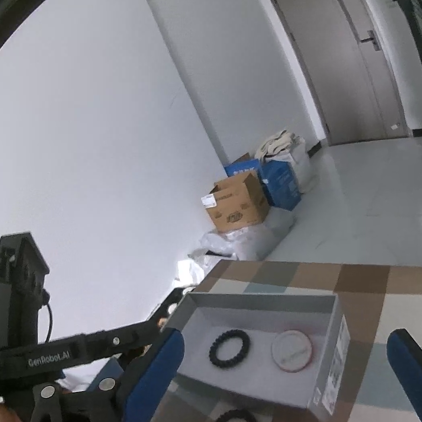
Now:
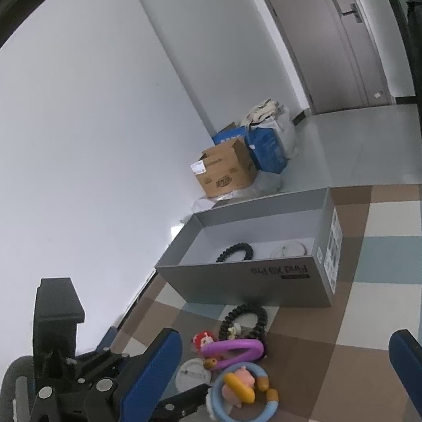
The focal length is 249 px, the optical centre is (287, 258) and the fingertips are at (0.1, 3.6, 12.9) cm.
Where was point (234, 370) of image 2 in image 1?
out of view
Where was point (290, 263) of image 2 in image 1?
[285, 406]
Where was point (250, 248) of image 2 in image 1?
[247, 337]
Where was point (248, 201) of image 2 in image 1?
[248, 294]
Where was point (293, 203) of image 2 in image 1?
[297, 304]
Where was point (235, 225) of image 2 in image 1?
[233, 313]
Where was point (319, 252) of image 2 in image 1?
[317, 394]
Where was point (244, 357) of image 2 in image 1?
out of view
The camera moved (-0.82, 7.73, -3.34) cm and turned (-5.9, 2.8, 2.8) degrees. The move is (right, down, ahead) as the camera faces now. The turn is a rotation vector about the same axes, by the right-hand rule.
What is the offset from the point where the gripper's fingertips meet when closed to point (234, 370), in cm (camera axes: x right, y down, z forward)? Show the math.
Same point in image 1: out of view, so can't triangulate
Estimated depth ≈ 19.2 cm
Right of the camera ≈ -4.5 cm
Down from the camera ≈ 9.4 cm
From the fingertips = (right, down, depth) - fingertips = (-4.5, 9.4, 19.2) - (0.1, 3.6, 12.9) = (-4.6, 5.8, 6.3) cm
Would closing now pinch that exact spot? no
